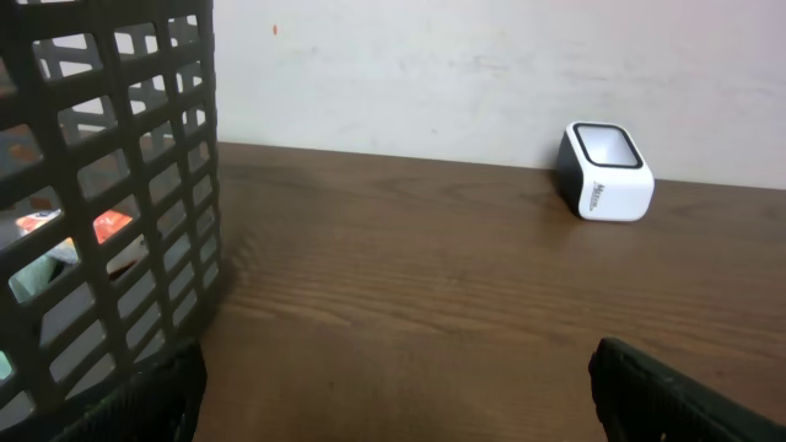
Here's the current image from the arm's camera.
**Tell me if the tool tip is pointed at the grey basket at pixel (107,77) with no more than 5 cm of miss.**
no

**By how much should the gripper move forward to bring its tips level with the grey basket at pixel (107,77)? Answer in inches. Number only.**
3.6

